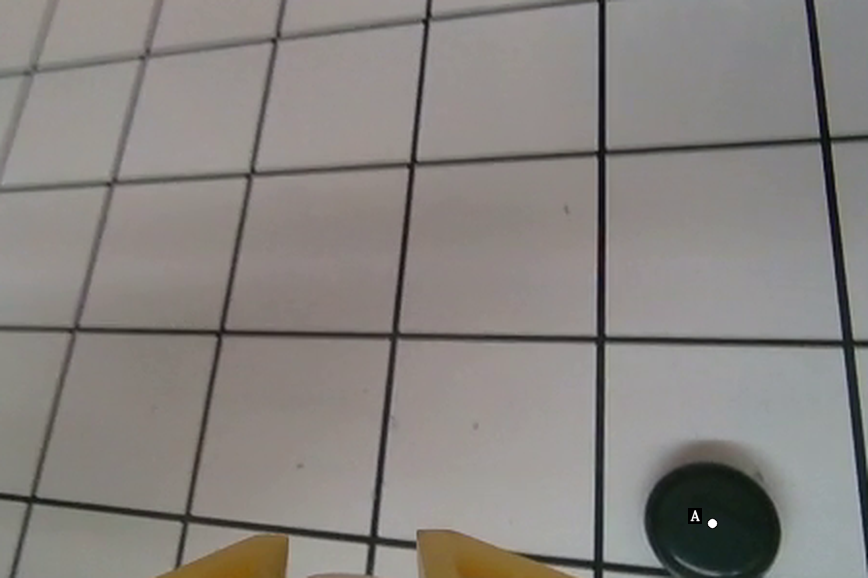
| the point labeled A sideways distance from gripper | right by 144 millimeters |
